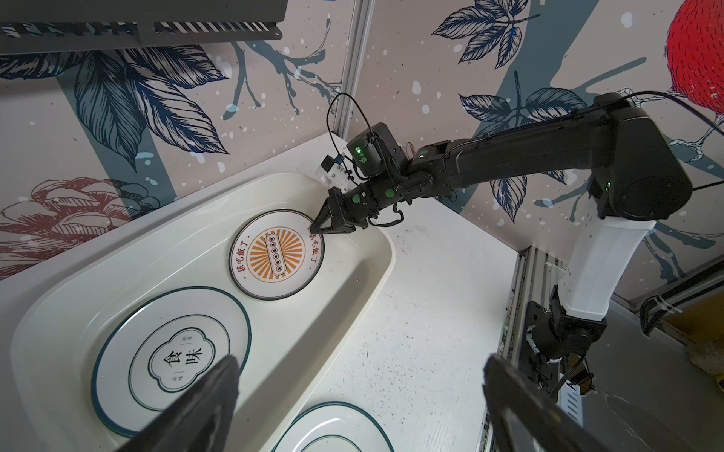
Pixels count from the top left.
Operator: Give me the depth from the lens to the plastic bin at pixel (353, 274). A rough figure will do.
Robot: Roughly 53 cm from the viewpoint.
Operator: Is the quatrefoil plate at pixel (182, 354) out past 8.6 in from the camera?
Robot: yes
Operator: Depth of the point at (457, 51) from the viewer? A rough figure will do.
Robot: Somewhere near 62 cm.
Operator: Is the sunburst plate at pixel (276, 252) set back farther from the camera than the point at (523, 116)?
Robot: no
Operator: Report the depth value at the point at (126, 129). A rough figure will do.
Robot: Roughly 43 cm from the viewpoint.
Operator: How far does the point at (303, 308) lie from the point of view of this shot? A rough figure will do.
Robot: The depth is 46 cm.
